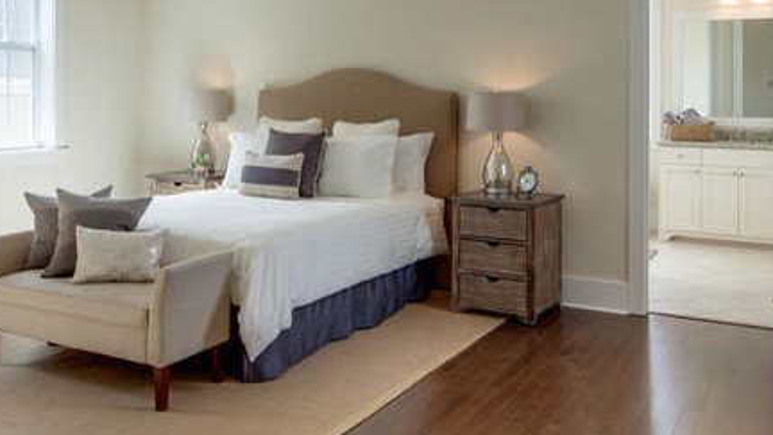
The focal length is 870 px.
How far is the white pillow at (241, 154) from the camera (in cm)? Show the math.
Edges: (245, 129), (237, 189)
True size ≈ 39.8 cm
Apparent size = √((245 − 237)² + (189 − 129)²) = 61 px
Distance from the camera = focal length × true size ÷ apparent size = 870 × 39.8 ÷ 61 = 567.6 cm
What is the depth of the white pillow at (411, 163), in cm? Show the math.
Edges: (416, 132), (408, 194)
True size ≈ 39.0 cm
Apparent size = √((416 − 408)² + (194 − 132)²) = 63 px
Distance from the camera = focal length × true size ÷ apparent size = 870 × 39.0 ÷ 63 = 538.6 cm
